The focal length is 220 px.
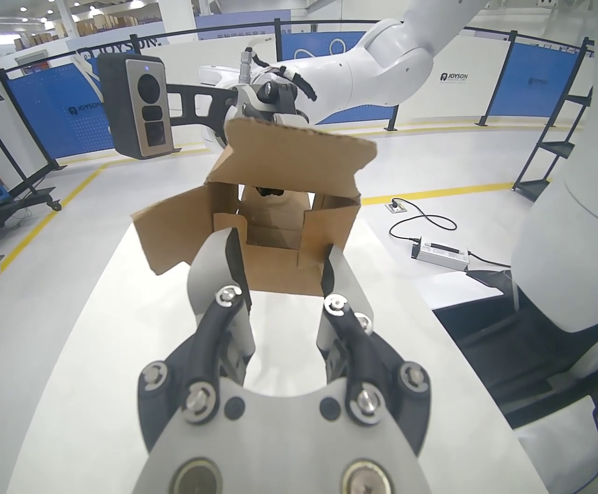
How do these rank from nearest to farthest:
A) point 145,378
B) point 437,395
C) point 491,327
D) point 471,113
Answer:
point 145,378 < point 437,395 < point 491,327 < point 471,113

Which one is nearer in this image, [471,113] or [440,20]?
[440,20]

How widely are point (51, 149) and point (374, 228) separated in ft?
12.72

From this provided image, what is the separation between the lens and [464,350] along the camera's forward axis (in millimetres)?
606

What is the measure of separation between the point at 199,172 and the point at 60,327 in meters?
1.74

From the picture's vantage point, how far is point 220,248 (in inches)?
4.10

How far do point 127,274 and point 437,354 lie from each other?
0.56m

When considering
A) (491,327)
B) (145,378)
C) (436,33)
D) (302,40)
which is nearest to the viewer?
(145,378)

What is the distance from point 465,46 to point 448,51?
0.733 feet

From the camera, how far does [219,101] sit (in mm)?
217

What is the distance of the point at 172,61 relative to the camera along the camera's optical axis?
218.6 centimetres

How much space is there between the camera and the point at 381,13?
3.27m

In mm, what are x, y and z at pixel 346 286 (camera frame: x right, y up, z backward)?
(27, -16, -100)

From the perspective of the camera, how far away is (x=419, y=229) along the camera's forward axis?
1.47 metres

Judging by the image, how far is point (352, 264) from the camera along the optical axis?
454 mm

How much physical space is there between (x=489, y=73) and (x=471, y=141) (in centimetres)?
107.0

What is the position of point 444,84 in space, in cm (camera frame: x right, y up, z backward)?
(206.6, 215.5, -272.0)

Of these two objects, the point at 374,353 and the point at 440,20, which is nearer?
the point at 374,353

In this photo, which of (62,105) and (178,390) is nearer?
(178,390)

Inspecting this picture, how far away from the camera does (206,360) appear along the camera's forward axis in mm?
65

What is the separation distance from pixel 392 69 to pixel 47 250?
2210 mm

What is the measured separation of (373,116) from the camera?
2.91 metres

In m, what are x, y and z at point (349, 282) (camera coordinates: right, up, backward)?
(0.029, -0.014, -0.102)
